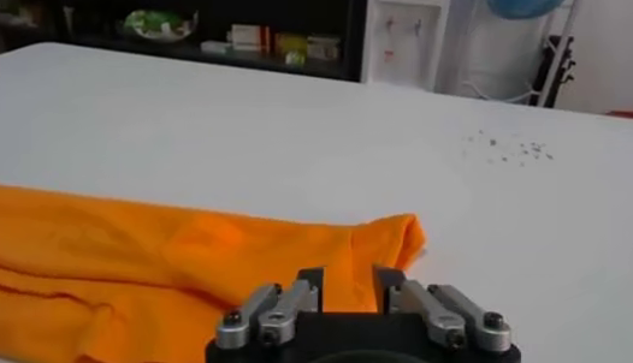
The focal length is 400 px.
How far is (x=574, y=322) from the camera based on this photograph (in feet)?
0.94

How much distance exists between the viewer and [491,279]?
321 mm

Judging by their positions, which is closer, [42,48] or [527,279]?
[527,279]

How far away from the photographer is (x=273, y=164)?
45.7 cm

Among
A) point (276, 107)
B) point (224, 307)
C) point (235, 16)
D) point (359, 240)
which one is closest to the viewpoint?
point (224, 307)

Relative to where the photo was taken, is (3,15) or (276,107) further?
(3,15)

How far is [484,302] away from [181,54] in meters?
1.87

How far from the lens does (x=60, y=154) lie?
46.1 centimetres

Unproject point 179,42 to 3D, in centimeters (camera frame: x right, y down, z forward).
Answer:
(-68.0, -69.2, 198.3)

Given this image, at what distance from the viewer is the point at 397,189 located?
1.387 feet

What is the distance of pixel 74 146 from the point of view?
477 mm

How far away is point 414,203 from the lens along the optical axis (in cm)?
40.3

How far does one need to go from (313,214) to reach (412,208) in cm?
10.1

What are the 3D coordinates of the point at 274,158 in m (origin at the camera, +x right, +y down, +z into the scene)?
(-0.049, -0.028, 0.470)

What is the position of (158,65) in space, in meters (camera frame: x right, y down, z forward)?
(-0.286, -0.210, 0.721)

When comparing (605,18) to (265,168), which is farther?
(605,18)

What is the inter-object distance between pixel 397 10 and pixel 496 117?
1024 millimetres

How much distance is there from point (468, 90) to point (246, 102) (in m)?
1.49

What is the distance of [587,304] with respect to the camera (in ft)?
0.99

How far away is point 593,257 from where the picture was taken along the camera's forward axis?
34.4 centimetres

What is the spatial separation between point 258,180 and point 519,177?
0.30 m

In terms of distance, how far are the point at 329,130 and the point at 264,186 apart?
152mm

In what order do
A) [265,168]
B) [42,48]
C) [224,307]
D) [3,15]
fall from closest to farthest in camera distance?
[224,307] < [265,168] < [42,48] < [3,15]
